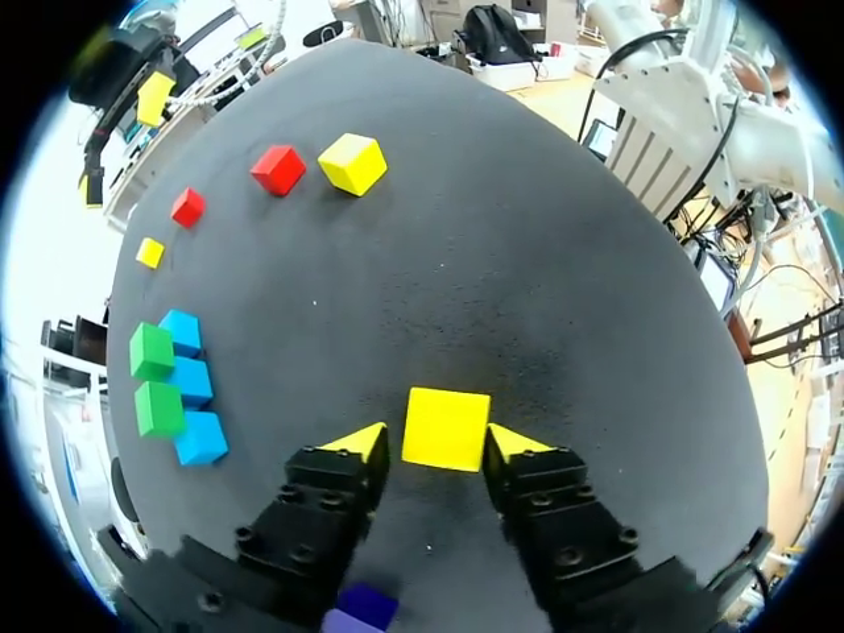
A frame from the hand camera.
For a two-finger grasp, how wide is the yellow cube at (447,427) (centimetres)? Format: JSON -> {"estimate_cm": 2.8}
